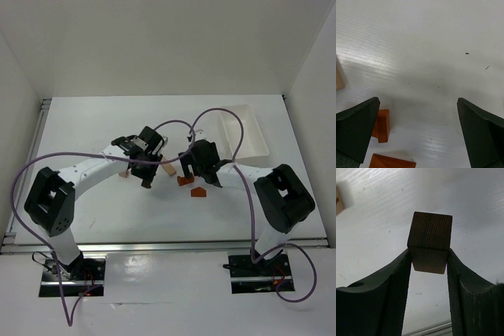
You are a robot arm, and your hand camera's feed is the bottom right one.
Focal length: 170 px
how wide would u say the dark brown block located at column 430, row 236 is
I need it in inches. No need to be exact.
1

